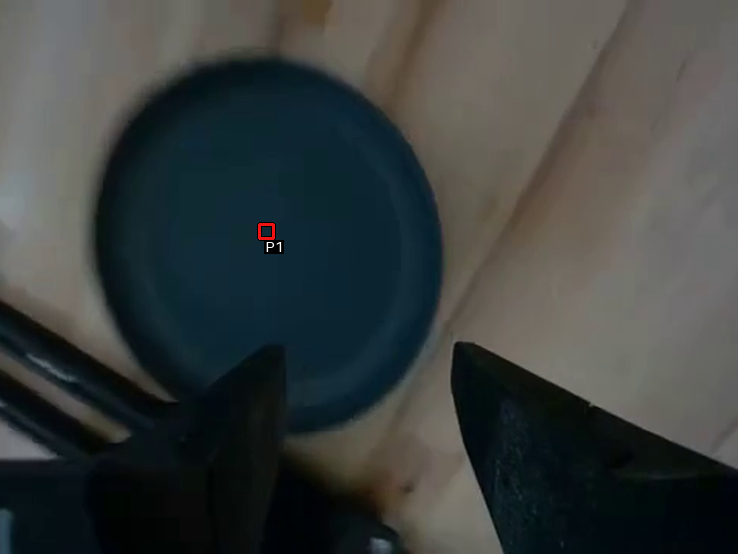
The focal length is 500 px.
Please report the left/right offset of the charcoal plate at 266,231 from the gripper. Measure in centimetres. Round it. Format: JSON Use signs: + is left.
{"left_cm": 5}

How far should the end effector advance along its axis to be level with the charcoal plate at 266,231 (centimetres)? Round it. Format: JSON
{"value_cm": 16}

